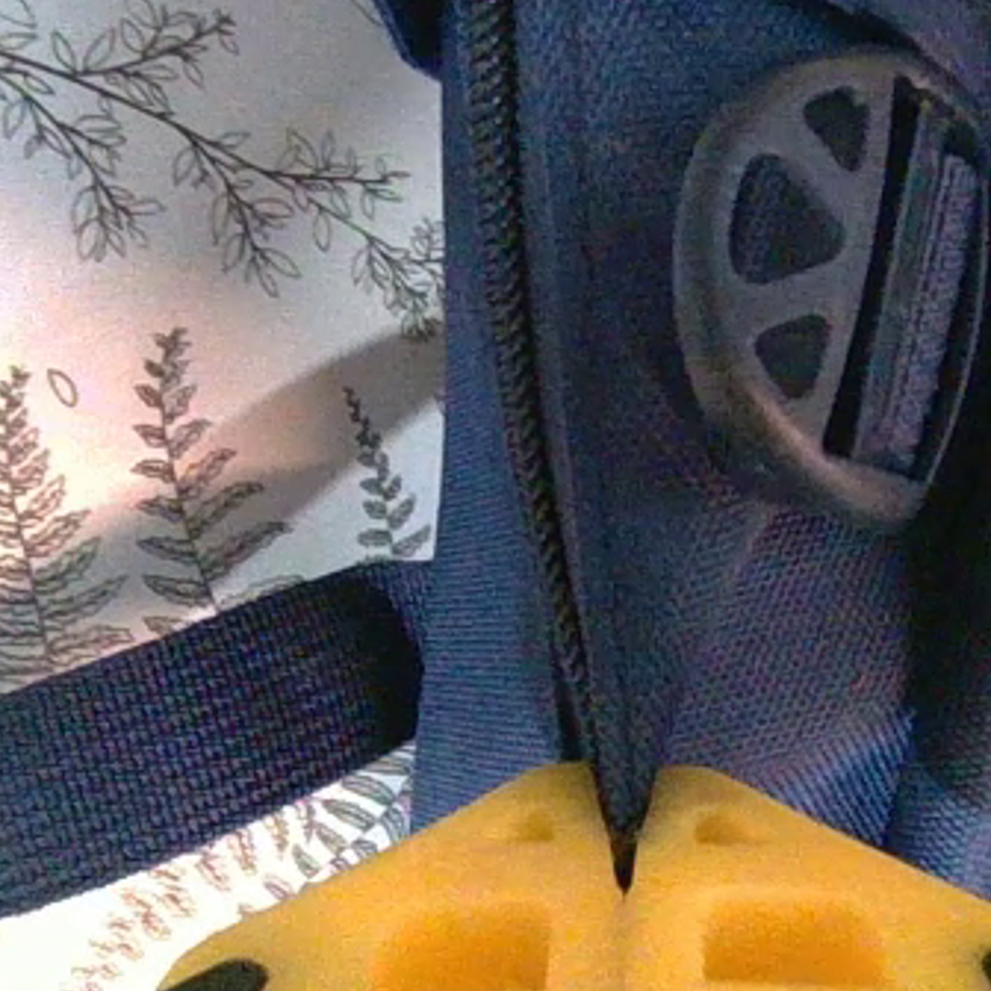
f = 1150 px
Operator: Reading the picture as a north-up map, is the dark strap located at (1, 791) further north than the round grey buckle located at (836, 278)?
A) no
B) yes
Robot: A
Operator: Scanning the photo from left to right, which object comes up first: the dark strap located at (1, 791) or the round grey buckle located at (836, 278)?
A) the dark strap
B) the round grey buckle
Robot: A
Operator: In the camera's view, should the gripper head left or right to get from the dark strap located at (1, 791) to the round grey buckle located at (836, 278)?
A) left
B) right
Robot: B
